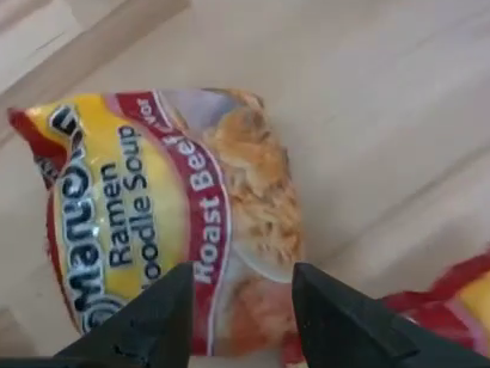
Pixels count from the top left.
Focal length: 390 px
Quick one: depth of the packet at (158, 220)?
~148 mm
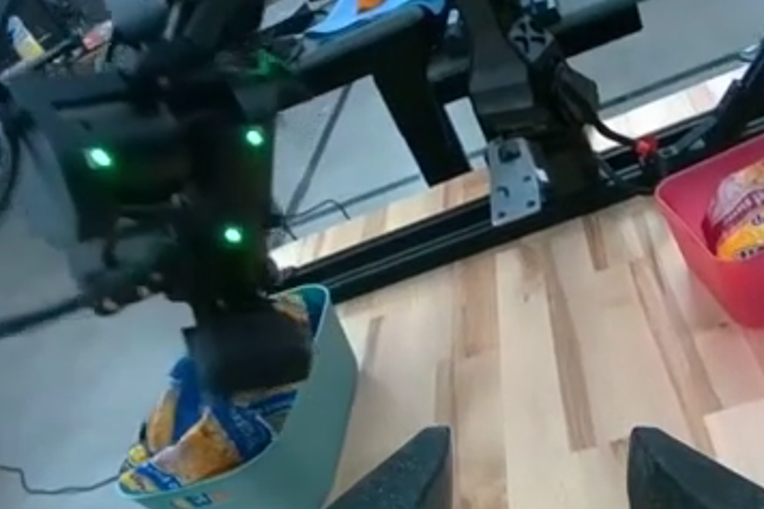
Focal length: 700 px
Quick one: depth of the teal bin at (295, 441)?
~472 mm
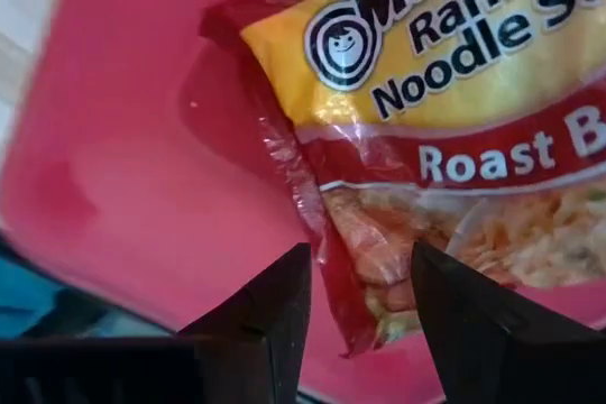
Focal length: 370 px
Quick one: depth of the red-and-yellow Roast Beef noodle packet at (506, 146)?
~94 mm
